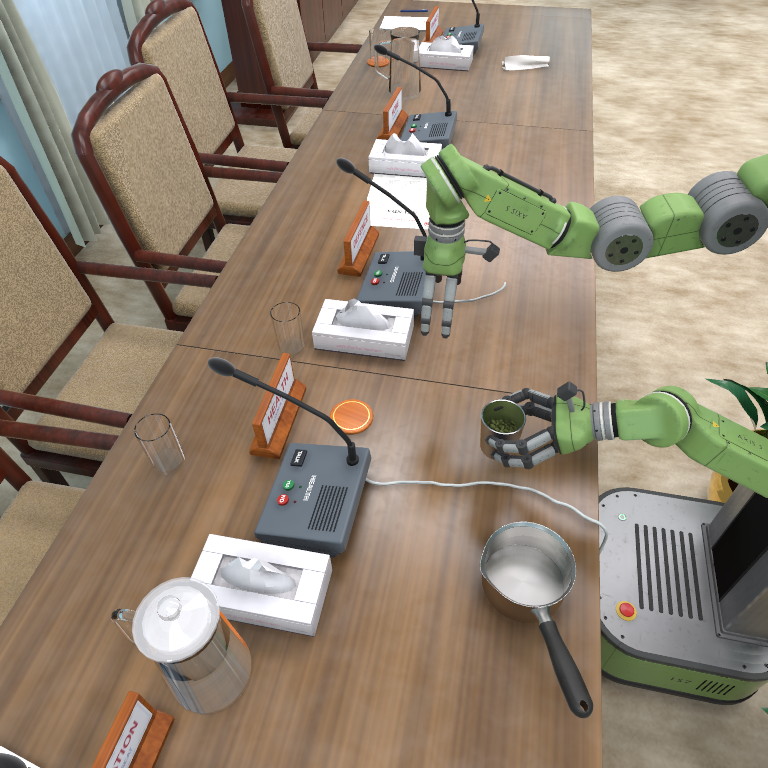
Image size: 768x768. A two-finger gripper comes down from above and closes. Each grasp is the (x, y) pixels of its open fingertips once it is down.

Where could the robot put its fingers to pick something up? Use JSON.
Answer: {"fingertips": [[532, 642], [561, 629]]}

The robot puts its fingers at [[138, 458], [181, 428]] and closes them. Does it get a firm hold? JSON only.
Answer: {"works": true}

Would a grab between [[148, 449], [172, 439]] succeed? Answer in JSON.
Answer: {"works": false, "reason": "too_narrow"}

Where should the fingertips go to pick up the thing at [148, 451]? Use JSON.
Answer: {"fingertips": [[135, 456], [185, 435]]}

